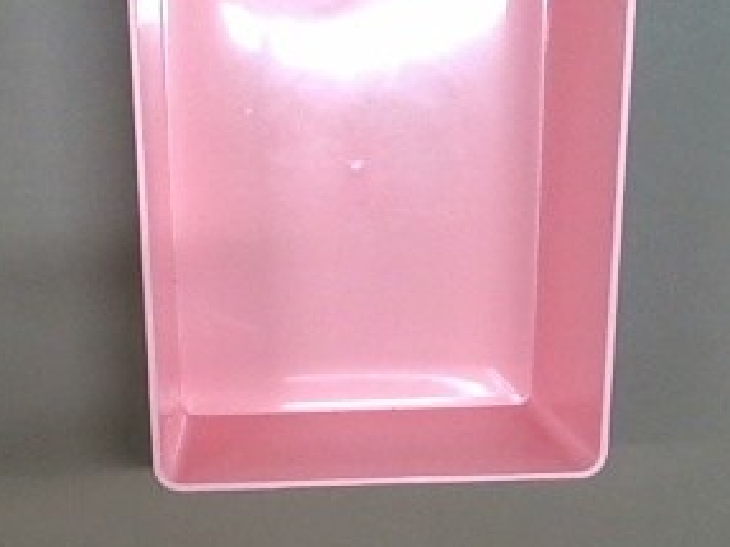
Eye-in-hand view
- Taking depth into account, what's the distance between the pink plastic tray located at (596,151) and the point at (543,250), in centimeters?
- Approximately 9 centimeters
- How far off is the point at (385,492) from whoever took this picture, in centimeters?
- Approximately 63 centimeters
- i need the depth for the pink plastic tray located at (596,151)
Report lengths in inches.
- Approximately 21 inches
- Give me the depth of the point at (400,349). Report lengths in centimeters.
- Approximately 62 centimeters
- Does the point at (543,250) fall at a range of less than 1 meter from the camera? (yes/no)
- Yes
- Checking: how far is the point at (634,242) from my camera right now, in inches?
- Approximately 25 inches
